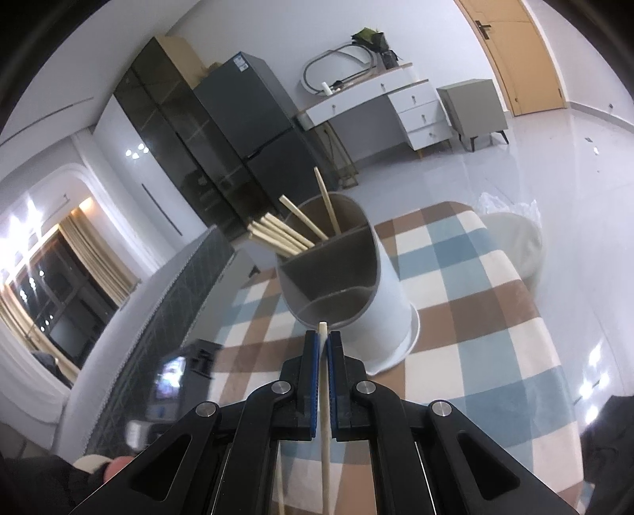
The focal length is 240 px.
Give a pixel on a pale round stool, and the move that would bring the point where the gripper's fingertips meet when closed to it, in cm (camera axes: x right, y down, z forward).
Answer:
(515, 246), offset (45.0, -10.5, 31.3)

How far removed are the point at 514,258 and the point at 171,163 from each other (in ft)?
8.160

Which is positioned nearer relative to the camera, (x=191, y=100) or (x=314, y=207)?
(x=314, y=207)

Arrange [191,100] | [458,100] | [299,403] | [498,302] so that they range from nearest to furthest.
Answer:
1. [299,403]
2. [498,302]
3. [458,100]
4. [191,100]

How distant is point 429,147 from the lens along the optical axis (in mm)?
1670

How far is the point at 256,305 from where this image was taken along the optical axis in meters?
0.523

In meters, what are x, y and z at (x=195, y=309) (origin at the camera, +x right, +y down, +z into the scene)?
(-0.535, 0.146, 0.921)

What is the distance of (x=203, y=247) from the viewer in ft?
3.475

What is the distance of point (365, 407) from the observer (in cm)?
7.2

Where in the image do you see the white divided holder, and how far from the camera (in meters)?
[388,300], 0.210 meters

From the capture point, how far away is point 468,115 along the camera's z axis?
3.592 ft

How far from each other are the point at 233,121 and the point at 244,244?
1.054 metres

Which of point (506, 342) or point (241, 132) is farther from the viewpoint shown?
point (241, 132)

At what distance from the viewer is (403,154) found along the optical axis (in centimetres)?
180.6

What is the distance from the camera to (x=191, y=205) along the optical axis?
2068 mm

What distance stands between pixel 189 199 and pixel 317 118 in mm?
1426

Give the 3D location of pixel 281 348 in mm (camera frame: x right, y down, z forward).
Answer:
(-68, 118, 378)

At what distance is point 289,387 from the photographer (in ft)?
0.255

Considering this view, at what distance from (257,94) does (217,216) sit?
1.216 m
